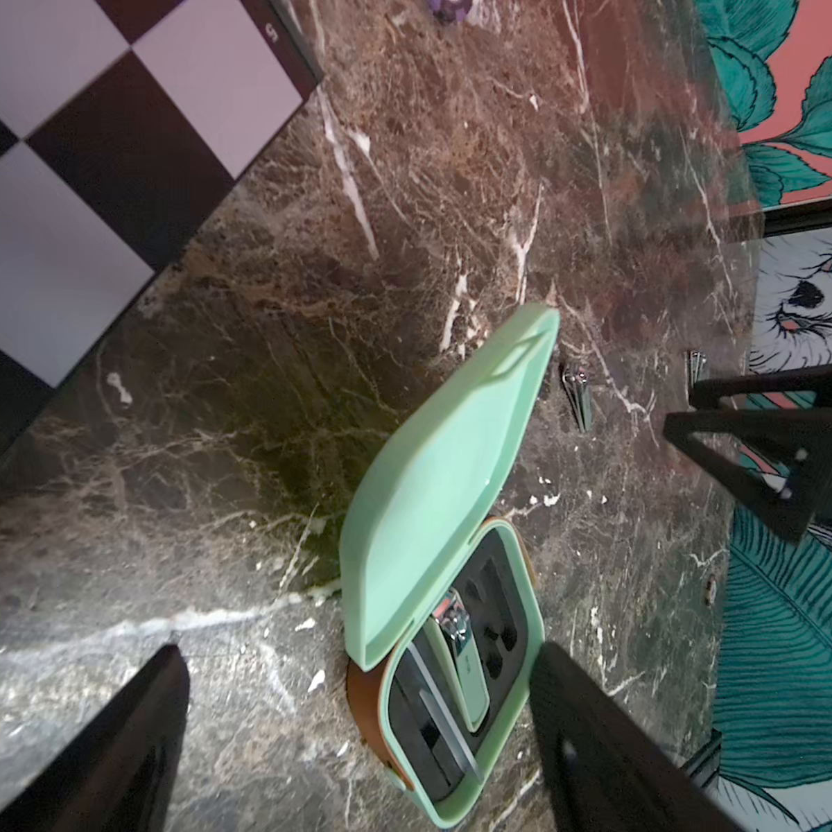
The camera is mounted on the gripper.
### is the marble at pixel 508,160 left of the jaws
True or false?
false

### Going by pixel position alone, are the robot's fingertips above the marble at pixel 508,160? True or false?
false

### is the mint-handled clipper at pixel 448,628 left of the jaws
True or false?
false

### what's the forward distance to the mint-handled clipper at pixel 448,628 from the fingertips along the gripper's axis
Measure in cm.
8 cm

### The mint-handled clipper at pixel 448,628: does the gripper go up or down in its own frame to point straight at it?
down

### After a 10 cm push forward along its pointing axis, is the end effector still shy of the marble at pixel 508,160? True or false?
true

